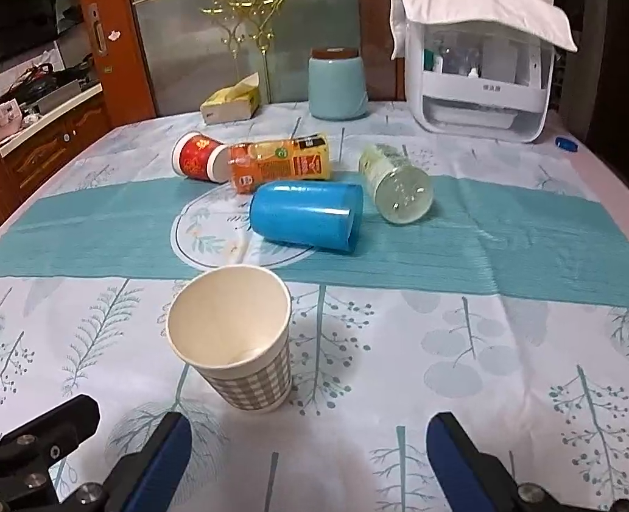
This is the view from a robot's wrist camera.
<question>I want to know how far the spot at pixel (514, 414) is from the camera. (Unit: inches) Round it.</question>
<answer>The spot at pixel (514, 414) sits about 9 inches away.</answer>
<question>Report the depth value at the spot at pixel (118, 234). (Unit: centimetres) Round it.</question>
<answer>About 44 centimetres.</answer>
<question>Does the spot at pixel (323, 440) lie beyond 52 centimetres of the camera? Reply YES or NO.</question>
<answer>NO</answer>
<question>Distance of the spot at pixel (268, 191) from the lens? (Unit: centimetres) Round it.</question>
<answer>About 37 centimetres.</answer>
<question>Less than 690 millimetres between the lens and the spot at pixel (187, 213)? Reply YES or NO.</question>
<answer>YES</answer>
